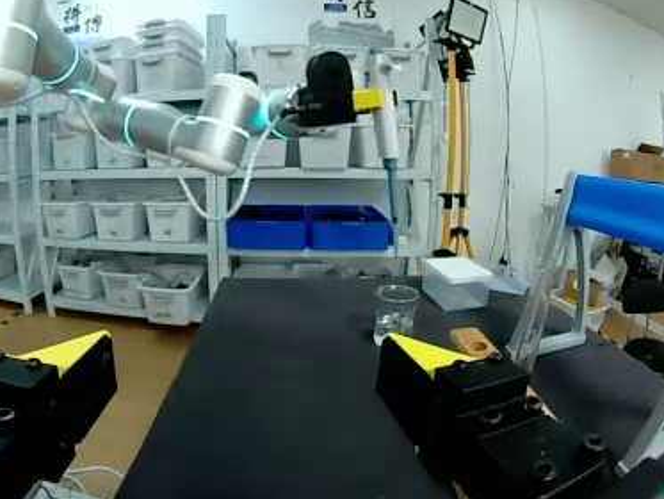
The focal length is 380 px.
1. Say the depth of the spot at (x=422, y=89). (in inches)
74.3 in.
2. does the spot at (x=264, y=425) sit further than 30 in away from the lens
No.
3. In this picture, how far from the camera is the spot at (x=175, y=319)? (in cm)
189.2 cm.
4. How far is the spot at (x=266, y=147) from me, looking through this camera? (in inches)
71.2 in.
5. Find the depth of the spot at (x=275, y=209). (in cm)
238.6 cm.
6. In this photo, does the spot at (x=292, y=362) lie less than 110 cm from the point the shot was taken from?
Yes.
